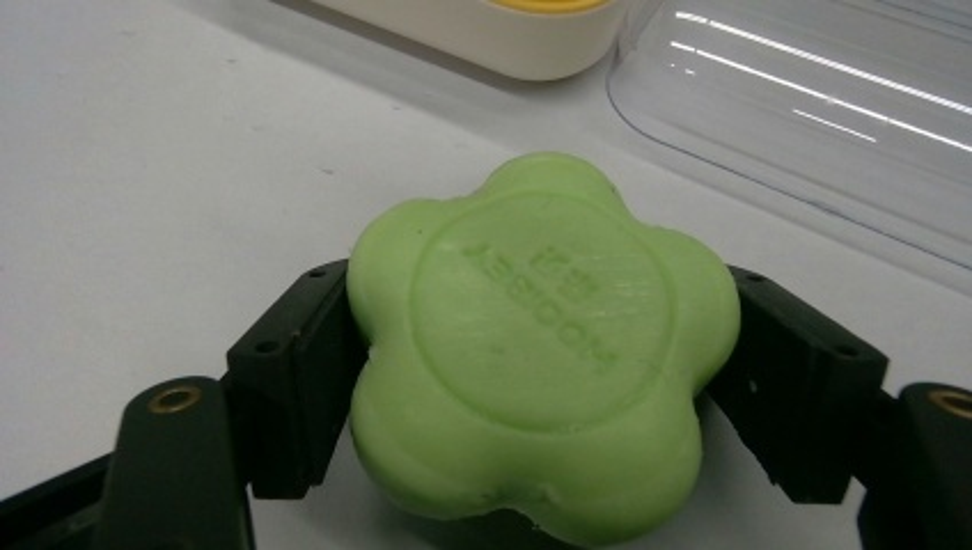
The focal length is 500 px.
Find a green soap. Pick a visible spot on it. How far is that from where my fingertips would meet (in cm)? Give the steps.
Where the fingertips would meet: at (524, 303), depth ≈ 11.2 cm
Green soap: at (544, 310), depth ≈ 6.4 cm
Ahead = object depth − fingertip depth = 6.4 − 11.2 = -4.8 cm
Right of the fingertips ≈ -0.1 cm
Down from the fingertips ≈ -0.2 cm
Straight-line distance = √(ahead² + right² + down²) = √((-4.8)² + (-0.1)² + (-0.2)²) = 4.8 cm
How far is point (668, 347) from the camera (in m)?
0.062
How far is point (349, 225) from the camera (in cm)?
12.0
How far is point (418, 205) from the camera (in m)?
0.074
